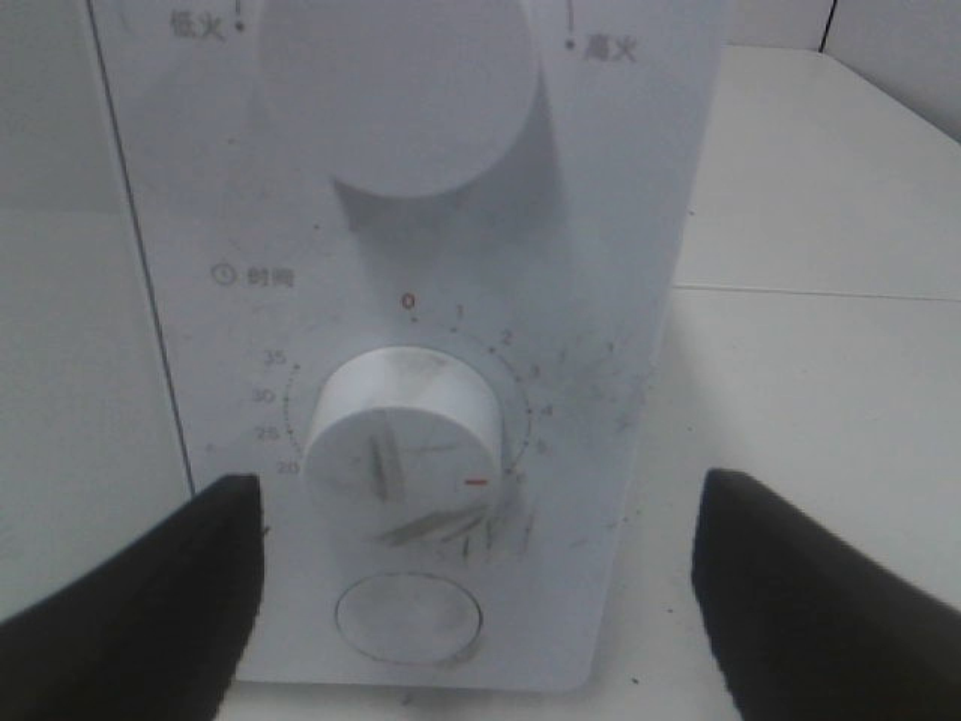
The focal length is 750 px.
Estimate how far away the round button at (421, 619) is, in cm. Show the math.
Real size ≈ 3.6 cm
Edge pixels: (337, 619), (481, 619)
Size in pixels = 481 − 337 = 144 px
Distance = focal length × real size ÷ size in pixels = 750 × 3.6 ÷ 144 = 18.8 cm
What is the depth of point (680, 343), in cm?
38.3
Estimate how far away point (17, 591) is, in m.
0.18
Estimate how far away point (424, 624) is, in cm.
18.7
